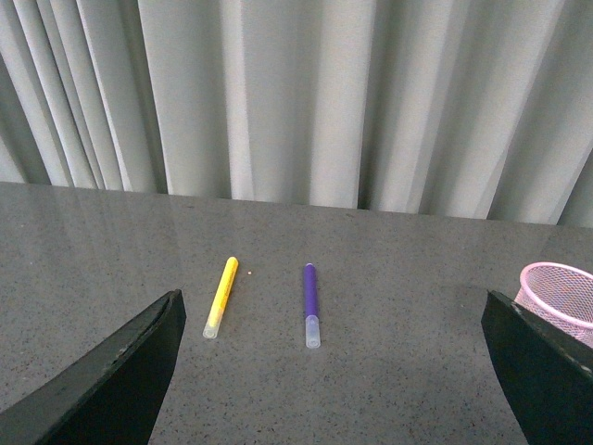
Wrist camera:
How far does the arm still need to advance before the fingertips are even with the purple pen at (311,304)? About 0.259 m
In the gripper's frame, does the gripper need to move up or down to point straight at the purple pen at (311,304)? Down
